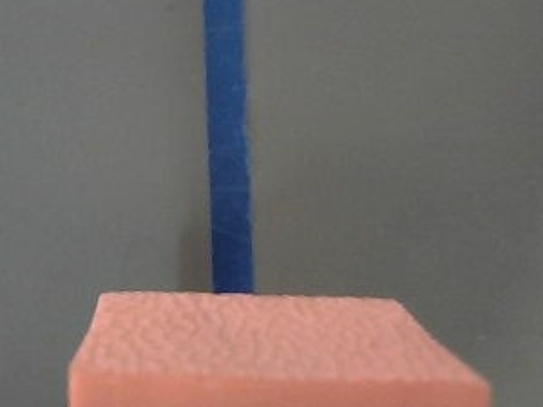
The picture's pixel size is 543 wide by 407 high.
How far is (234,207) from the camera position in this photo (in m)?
0.20

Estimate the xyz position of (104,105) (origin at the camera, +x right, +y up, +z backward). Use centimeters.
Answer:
(-4.0, 2.3, -19.7)

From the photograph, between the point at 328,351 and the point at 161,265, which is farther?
the point at 161,265

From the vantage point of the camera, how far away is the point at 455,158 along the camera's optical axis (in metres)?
0.20

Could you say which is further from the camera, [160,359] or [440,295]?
[440,295]

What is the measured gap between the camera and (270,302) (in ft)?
0.53

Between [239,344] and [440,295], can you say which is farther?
[440,295]

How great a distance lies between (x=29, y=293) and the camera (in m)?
0.20

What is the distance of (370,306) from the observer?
16.5cm

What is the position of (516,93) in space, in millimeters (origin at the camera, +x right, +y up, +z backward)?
(57, 26, -200)

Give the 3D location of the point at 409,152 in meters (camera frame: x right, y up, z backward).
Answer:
(0.032, 0.012, -0.201)

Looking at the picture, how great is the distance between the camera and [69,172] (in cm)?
19.8

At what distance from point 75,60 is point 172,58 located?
0.02 meters

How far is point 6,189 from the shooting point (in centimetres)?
19.8

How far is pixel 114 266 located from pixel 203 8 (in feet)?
0.21

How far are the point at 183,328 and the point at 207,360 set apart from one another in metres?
0.02

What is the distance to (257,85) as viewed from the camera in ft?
0.65

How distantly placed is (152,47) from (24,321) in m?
0.07

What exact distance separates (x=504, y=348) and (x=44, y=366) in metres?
0.11

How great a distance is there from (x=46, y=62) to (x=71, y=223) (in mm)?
39

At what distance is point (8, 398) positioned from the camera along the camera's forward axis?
20.3 centimetres
